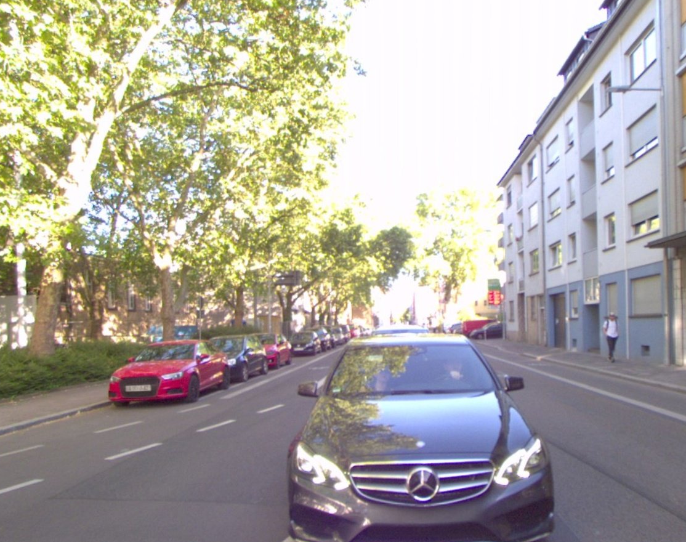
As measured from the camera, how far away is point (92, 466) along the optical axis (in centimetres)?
739

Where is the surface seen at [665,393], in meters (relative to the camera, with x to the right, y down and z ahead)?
(7.67, 2.90, 12.38)

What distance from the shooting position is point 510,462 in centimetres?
343

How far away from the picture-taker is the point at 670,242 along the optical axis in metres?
15.1

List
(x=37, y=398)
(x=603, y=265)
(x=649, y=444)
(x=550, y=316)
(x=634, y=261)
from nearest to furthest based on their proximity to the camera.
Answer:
(x=649, y=444)
(x=37, y=398)
(x=634, y=261)
(x=603, y=265)
(x=550, y=316)

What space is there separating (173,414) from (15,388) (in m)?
4.23

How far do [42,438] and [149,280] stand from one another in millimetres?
40814

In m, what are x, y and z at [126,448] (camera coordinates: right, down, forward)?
(-3.20, 2.69, 8.51)

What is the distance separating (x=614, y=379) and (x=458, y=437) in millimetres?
13999

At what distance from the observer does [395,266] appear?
51.9m

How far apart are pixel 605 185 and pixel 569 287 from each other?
21.3 ft

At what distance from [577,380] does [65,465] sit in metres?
13.0

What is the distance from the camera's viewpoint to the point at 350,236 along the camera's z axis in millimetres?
37167

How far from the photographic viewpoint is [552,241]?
30.7 m

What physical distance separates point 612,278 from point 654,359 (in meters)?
4.77

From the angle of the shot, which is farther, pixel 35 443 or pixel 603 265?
pixel 603 265

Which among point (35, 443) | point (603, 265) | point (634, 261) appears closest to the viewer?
point (35, 443)

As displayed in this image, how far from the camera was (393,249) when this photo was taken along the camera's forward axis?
48.0 metres

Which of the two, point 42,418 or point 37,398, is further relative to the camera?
point 37,398

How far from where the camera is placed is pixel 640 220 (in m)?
19.3

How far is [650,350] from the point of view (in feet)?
60.2

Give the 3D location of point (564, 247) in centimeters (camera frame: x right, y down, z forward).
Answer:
(1156, -112, 2817)

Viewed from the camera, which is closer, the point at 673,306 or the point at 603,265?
the point at 673,306
